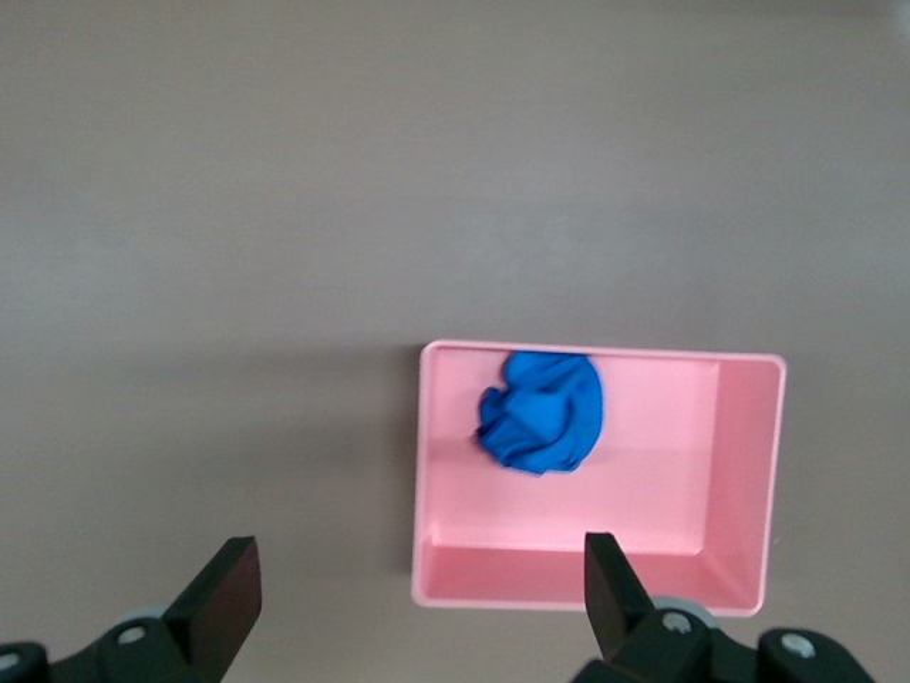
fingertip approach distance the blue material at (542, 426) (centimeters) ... 38
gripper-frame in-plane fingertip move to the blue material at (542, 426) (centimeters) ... 10 to the right / 7 down
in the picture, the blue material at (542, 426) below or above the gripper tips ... above
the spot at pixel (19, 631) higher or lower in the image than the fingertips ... lower
